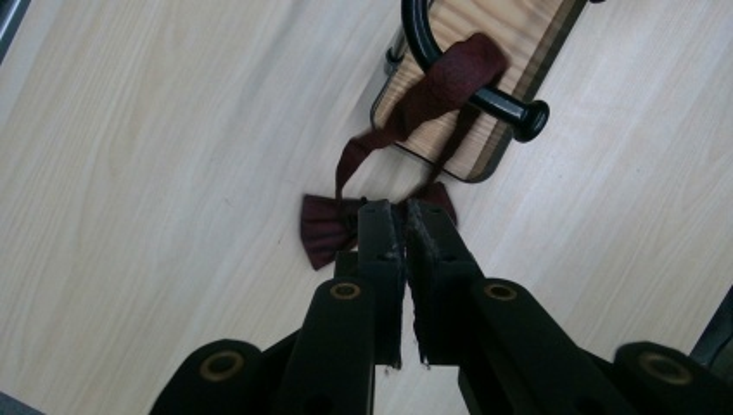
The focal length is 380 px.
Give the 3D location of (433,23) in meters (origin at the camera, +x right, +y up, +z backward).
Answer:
(0.052, 0.139, -0.282)

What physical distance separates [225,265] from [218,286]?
0.72 inches

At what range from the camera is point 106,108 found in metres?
0.292

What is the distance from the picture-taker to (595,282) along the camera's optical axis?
30.5 centimetres

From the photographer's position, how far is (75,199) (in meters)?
0.298

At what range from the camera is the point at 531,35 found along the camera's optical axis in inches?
11.13

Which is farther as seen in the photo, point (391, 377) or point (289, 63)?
point (391, 377)

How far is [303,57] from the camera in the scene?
11.40 inches

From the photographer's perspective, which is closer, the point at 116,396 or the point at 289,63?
the point at 289,63

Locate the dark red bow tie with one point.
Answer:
(329, 227)

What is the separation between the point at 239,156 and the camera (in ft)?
0.970

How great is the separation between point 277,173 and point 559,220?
0.752 ft

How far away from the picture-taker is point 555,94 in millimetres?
293

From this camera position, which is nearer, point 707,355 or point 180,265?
point 180,265

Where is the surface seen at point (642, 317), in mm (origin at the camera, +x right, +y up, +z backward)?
(230, -92, -307)

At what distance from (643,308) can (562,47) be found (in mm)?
223

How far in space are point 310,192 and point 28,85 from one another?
0.235 metres

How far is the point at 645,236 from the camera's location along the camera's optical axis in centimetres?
30.2
